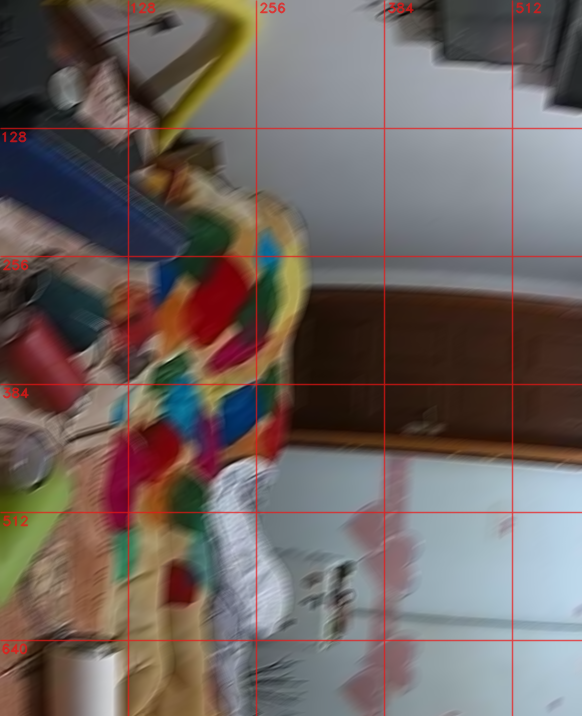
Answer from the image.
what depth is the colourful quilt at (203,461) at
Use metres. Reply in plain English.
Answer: The colourful quilt at (203,461) has a depth from the camera of 1.11 meters.
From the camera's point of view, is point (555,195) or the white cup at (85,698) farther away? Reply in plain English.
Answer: Seen from the camera, of the white cup at (85,698) and point (555,195) the further one is point (555,195).
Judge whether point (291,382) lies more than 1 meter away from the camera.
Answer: yes
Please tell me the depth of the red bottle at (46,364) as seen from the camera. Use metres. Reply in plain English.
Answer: The camera's distance to the red bottle at (46,364) comes out to 0.51 meters.
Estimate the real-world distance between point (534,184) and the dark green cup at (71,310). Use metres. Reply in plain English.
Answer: The estimated distance from the dark green cup at (71,310) to point (534,184) is 1.94 meters.
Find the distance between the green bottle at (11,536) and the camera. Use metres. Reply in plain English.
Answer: The depth of the green bottle at (11,536) is 0.44 meters.
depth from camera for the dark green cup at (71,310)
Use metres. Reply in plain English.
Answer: From the lens, the dark green cup at (71,310) is about 0.54 meters away.
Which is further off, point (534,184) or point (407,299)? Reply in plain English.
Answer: Between point (534,184) and point (407,299), the one lying at greater depth is point (407,299).
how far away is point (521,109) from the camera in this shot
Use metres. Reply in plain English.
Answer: The depth of point (521,109) is 1.54 meters.
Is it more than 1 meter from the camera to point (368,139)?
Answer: yes
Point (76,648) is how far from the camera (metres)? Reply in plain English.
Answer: From the lens, point (76,648) is about 0.50 meters away.
